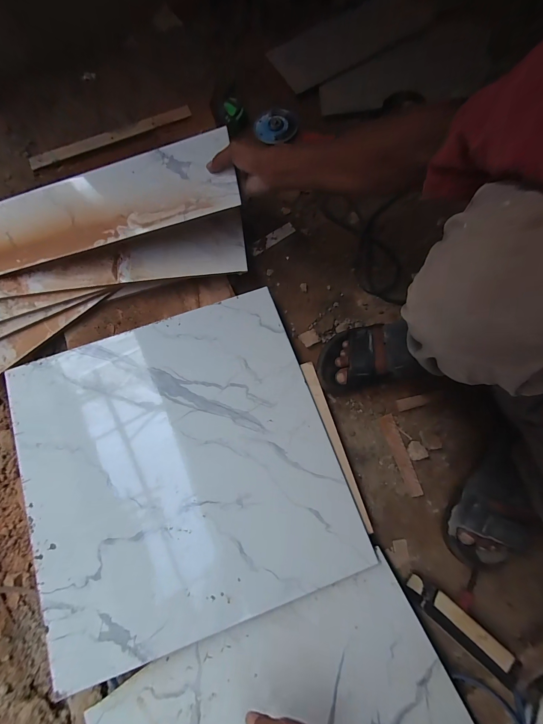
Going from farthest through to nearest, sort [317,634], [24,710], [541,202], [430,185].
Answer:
1. [24,710]
2. [317,634]
3. [430,185]
4. [541,202]

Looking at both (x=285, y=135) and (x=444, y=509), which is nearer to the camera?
(x=444, y=509)

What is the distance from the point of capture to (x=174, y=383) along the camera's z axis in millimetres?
502

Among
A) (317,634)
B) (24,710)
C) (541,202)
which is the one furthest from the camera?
(24,710)

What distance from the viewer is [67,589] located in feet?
1.387

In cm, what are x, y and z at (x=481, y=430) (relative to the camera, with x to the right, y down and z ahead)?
(38.3, 12.6, 56.7)

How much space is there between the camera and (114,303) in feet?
1.854

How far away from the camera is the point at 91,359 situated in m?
0.502

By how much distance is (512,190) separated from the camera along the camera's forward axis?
180 millimetres

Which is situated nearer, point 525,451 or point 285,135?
point 525,451

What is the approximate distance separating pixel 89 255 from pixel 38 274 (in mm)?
110

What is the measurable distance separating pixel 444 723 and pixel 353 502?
0.295m

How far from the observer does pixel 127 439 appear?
0.478 m

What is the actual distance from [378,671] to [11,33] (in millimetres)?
1368

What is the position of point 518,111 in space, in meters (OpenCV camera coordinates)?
(0.137, -0.141, 0.171)

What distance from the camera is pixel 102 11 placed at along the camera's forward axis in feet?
2.016

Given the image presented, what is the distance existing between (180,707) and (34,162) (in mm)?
1080

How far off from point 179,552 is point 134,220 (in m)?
0.551

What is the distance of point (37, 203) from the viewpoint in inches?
20.54

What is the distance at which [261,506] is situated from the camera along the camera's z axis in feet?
1.528

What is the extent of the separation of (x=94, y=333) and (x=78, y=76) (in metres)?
0.677

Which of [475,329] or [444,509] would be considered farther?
[444,509]

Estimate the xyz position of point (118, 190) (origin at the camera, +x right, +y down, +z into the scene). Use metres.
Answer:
(-0.276, -0.306, 0.495)
